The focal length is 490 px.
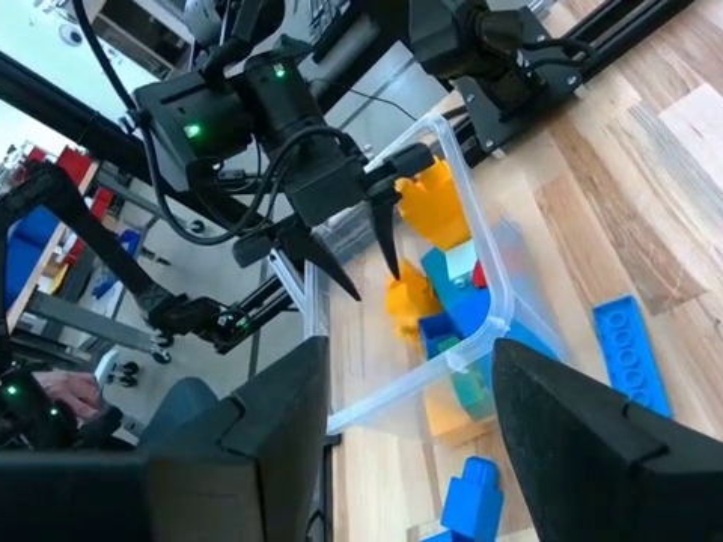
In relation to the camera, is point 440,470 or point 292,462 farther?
point 440,470

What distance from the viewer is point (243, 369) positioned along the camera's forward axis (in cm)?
258.6

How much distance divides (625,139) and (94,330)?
3359 millimetres

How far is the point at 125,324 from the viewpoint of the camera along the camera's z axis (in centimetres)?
332.8

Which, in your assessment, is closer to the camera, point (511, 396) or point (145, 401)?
point (511, 396)

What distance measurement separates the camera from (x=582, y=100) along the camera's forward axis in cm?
52.8

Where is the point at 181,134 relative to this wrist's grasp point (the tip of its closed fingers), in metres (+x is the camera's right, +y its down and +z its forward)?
(-0.136, -0.113, 0.229)

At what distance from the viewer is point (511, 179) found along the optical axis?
0.551 metres

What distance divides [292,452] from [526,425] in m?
0.042

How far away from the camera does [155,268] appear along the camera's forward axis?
4212 mm

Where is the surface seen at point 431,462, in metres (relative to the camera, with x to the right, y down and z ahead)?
(0.066, 0.180, 0.455)

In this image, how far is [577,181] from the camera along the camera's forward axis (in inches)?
18.95

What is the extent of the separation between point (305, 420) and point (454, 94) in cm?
71.3

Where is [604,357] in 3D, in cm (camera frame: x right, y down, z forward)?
(18.7, 6.6, 37.2)

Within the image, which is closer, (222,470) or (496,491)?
(222,470)

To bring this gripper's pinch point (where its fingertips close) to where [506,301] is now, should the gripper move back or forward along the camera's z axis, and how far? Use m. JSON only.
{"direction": "forward", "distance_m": 0.178}

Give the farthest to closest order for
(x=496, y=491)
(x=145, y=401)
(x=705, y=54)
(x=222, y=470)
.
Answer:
(x=145, y=401), (x=705, y=54), (x=496, y=491), (x=222, y=470)

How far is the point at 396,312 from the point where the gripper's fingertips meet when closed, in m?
0.386

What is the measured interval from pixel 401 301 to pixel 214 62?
10.64 inches

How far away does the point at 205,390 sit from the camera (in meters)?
1.631

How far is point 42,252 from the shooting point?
3.094 meters

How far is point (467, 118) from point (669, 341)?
1.264ft

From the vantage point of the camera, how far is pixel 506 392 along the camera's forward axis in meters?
0.096

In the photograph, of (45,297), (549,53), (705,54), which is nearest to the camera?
(705,54)

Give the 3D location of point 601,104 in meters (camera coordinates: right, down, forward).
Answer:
(0.249, -0.173, 0.503)

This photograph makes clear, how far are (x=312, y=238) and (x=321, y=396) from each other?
12.49 inches

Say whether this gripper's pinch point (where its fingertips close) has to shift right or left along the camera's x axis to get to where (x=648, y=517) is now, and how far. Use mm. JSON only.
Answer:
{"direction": "right", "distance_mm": 22}
